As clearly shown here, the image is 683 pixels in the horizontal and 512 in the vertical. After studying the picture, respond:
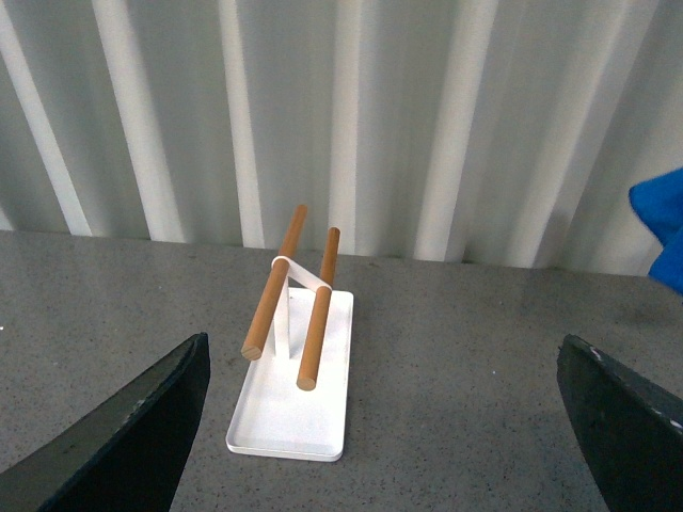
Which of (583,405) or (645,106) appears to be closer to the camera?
(583,405)

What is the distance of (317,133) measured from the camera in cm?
62.3

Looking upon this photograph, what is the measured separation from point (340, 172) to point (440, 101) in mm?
167

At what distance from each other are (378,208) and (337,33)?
24.8 centimetres

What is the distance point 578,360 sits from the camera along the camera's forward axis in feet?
0.30

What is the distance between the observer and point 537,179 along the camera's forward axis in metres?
0.62

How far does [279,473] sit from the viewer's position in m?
0.37

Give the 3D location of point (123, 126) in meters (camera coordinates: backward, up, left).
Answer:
(-0.606, 0.195, 0.312)

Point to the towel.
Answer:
[661, 229]

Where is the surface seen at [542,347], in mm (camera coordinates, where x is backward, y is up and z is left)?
(-526, -105, -250)

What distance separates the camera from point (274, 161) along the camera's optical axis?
0.62 m

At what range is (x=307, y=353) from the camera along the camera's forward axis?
338mm

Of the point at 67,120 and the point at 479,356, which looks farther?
the point at 67,120

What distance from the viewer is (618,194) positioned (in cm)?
63.4

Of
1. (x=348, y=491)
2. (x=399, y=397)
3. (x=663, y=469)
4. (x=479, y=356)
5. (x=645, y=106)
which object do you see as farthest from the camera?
(x=645, y=106)

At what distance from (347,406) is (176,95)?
0.47 metres

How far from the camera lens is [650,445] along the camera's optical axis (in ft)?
0.24

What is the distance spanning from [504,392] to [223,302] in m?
0.36
